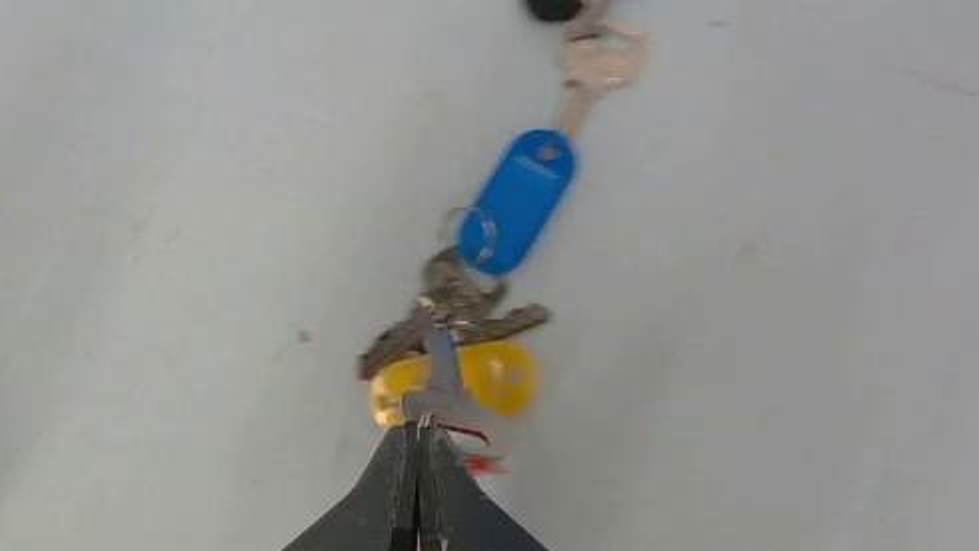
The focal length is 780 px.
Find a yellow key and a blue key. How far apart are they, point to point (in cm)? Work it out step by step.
Yellow key: pixel (502, 376), depth ≈ 22.4 cm
Blue key: pixel (528, 182), depth ≈ 23.2 cm
Gap across the image ≈ 5.8 cm
Depth gap = 23.2 - 22.4 = 0.8 cm
Distance = sqrt(gap across the image^2 + depth gap^2) = sqrt(5.8^2 + 0.8^2) = 5.9 cm
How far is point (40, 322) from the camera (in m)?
0.26
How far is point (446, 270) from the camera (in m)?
0.24
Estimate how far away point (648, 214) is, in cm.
23.1
